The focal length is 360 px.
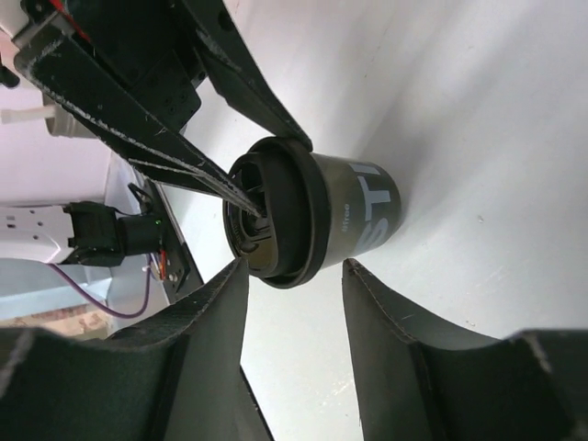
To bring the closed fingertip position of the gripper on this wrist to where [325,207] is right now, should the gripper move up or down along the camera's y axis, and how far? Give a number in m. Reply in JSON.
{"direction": "up", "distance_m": 0.025}

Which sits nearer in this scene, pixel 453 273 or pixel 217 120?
pixel 453 273

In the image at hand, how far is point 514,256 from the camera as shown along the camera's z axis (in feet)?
0.677

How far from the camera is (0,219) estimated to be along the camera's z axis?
0.415 m

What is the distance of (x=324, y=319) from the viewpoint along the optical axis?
32.8 centimetres

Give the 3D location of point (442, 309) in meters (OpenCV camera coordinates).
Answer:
(0.096, 0.058, 0.239)

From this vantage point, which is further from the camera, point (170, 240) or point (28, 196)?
point (28, 196)

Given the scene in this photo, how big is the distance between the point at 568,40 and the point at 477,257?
12.5 cm

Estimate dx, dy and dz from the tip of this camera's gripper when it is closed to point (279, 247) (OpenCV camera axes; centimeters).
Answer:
(-0.8, -0.4, 3.8)

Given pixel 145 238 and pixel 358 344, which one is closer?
pixel 358 344

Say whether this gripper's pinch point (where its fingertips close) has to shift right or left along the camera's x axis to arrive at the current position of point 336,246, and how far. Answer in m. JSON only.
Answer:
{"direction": "right", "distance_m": 0.023}

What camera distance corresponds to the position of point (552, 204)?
19.1 centimetres

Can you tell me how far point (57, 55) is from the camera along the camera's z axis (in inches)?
5.65

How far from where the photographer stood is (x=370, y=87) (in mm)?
278

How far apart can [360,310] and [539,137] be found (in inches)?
6.41

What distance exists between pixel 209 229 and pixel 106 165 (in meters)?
0.463

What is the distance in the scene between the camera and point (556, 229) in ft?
0.623

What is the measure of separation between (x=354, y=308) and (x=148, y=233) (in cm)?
50.5

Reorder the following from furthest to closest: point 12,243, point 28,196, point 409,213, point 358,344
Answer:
point 28,196
point 12,243
point 409,213
point 358,344

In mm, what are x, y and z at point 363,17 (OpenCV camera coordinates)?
(51, -160, 278)

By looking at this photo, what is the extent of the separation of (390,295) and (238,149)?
346 mm

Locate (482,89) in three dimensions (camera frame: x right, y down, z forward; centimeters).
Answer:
(11.1, -8.0, 21.5)

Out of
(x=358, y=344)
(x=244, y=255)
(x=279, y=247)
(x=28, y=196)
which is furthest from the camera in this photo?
(x=28, y=196)

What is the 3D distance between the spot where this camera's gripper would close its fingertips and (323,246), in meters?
0.050

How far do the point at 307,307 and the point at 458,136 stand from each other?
0.661ft

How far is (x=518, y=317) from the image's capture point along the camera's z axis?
0.671 ft

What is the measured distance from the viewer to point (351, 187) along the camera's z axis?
21.5cm
